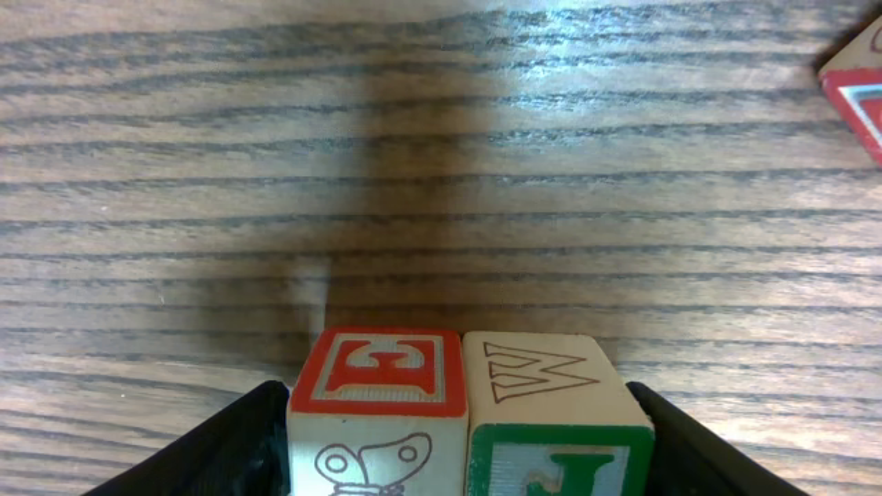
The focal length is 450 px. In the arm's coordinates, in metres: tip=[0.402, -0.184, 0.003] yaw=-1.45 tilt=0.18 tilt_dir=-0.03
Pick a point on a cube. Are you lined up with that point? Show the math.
Cube: at (561, 434)
Spot straight below the gripper: (438, 407)
Gap right in the image ≈ 0.019 m
Gap up in the image ≈ 0.011 m (as if seen from straight overhead; perspective puts the point's pixel below the landing spot)
Image right, in the arm's axes = (cos(yaw), sin(yaw)) = (cos(-1.45), sin(-1.45)) = (0.121, -0.993)
Image up, in the arm's axes = (-sin(yaw), cos(yaw)) = (0.993, 0.121)
Move = gap right × image right + gap up × image up = 0.019 × (0.121, -0.993) + 0.011 × (0.993, 0.121) = (0.013, -0.018) m
Target = tip + move = (0.402, -0.184) + (0.013, -0.018) = (0.415, -0.202) m
Length of the move = √(0.013² + (-0.018)²) = 0.022 m
Lined up (within 0.02 m)? 0.022 ≥ 0.02, so no
